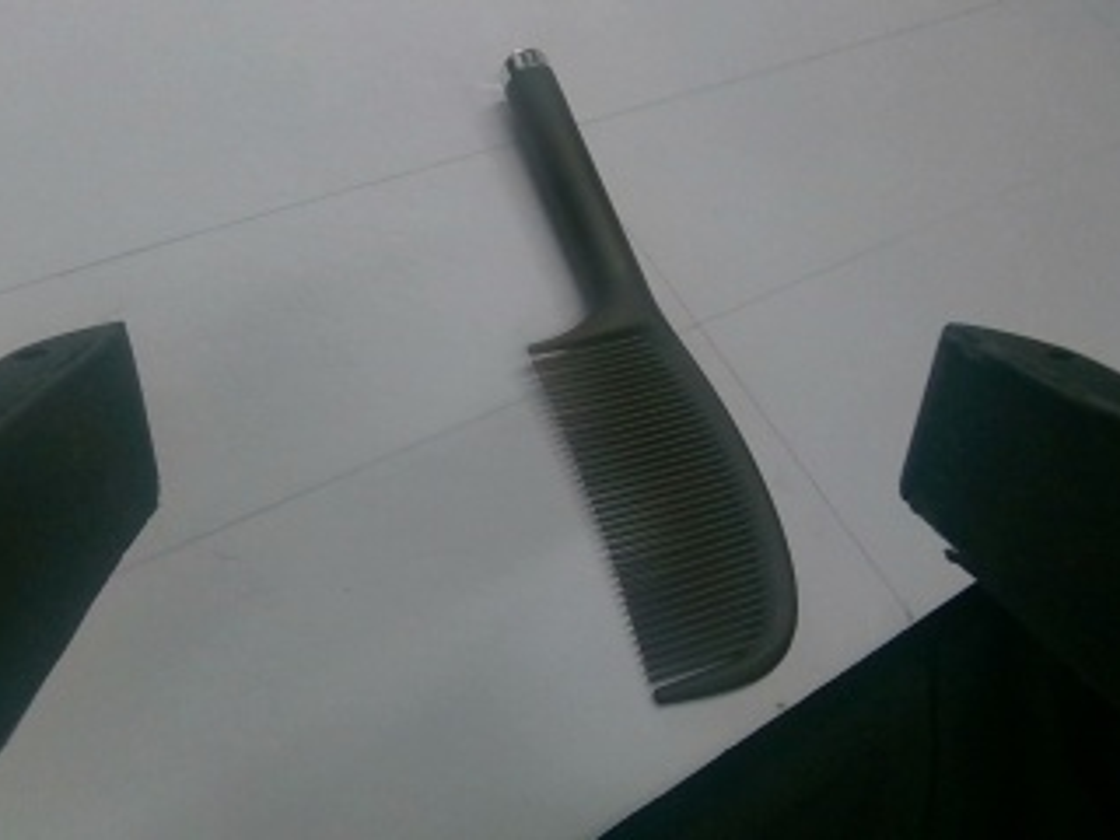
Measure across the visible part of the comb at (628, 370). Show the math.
Actual size ~ 4.6 cm
Endpoints: (545, 401), (683, 350)
Apparent size = sqrt((683 - 545)**2 + (401 - 350)**2) = 147 px
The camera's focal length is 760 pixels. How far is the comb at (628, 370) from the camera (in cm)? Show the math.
Depth = focal length * actual size / apparent size = 760 * 4.6 / 147 = 23.8 cm
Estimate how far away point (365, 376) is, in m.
0.223
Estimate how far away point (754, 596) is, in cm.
20.8
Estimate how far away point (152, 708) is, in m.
0.175
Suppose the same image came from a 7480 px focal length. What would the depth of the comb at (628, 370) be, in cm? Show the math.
Depth = focal length * actual size / apparent size = 7480 * 4.6 / 147 = 234.1 cm
